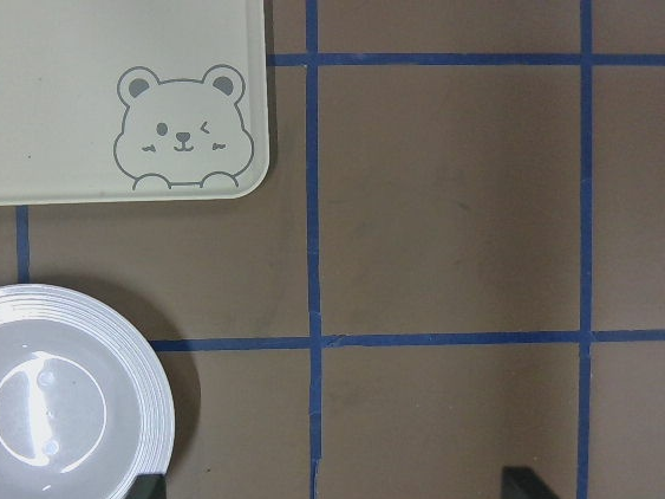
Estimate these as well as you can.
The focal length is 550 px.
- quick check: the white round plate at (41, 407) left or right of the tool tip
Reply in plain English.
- The lateral correction needed for the white round plate at (41, 407) is to the left.
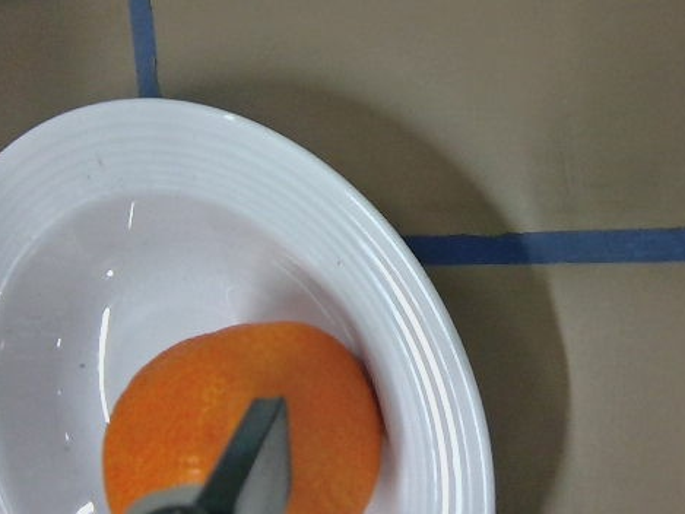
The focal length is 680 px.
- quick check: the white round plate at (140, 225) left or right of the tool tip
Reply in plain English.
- The lateral correction needed for the white round plate at (140, 225) is to the left.
